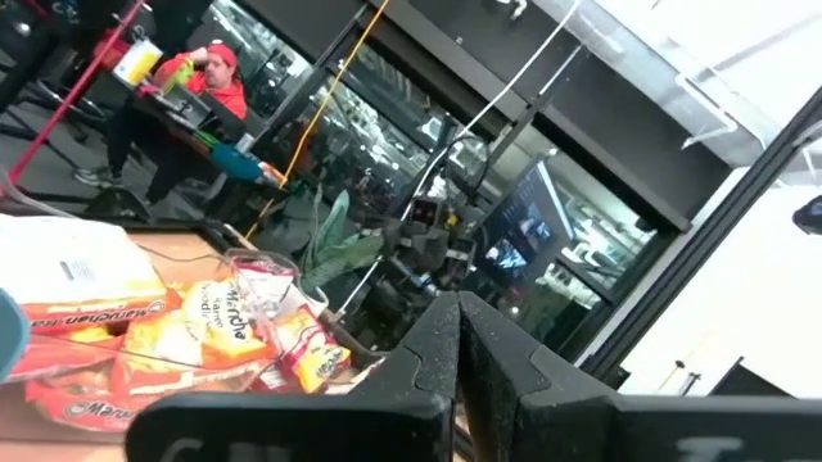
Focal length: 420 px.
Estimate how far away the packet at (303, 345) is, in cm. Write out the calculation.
Real size ≈ 9.6 cm
Endpoints: (280, 319), (331, 376)
Size in the image = √((331 − 280)² + (376 − 319)²) = 76 px
Depth = focal length × real size / size in the image = 420 × 9.6 / 76 = 53.1 cm
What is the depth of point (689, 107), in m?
3.685
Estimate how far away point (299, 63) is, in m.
3.595
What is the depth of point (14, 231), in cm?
29.3
